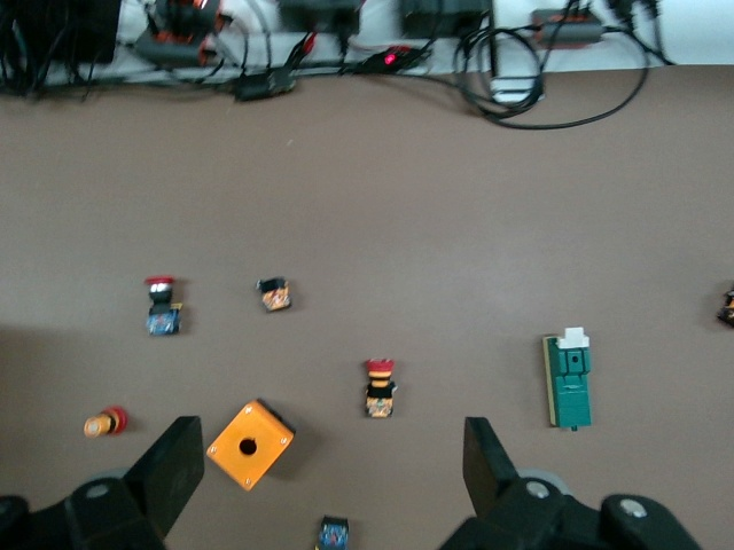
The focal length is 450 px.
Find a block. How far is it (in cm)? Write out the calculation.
Pixel: (258, 435)
Edge pixels: (230, 424), (273, 463)
Apparent span = √((273 − 230)² + (463 − 424)²) = 58 px
Actual span ≈ 7.2 cm
Depth = focal length × actual span ÷ apparent span = 450 × 7.2 ÷ 58 = 55.9 cm
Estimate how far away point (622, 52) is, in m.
0.674
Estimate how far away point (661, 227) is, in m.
0.643
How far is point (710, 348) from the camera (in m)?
0.622
